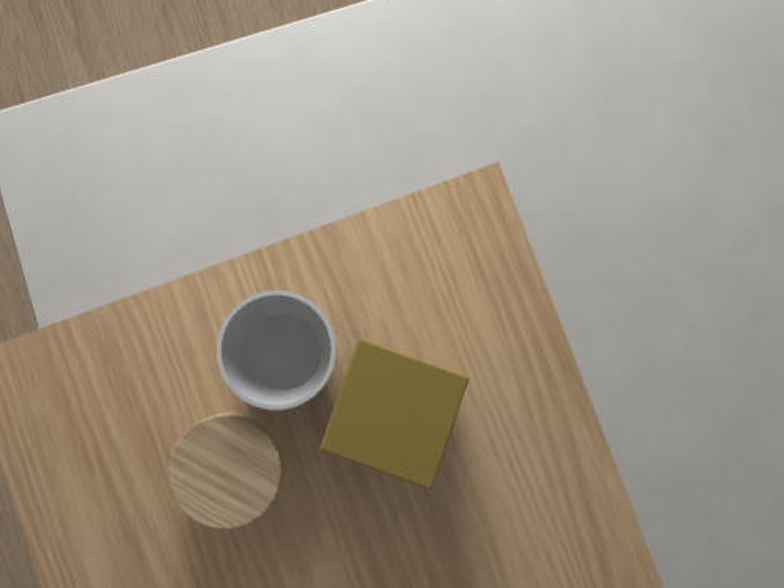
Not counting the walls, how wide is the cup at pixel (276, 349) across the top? ~6 cm
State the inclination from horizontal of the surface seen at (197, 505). ~0 deg
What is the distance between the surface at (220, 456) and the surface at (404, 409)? ~10 cm
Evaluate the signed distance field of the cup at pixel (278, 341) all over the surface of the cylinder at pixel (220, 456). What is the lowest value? ~1 cm
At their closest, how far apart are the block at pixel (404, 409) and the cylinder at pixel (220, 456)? ~2 cm
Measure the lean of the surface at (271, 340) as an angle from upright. ~90 deg
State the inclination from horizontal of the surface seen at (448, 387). ~0 deg
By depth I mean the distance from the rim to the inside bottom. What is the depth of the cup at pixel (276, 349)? ~4 cm
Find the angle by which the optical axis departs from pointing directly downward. ~8 deg
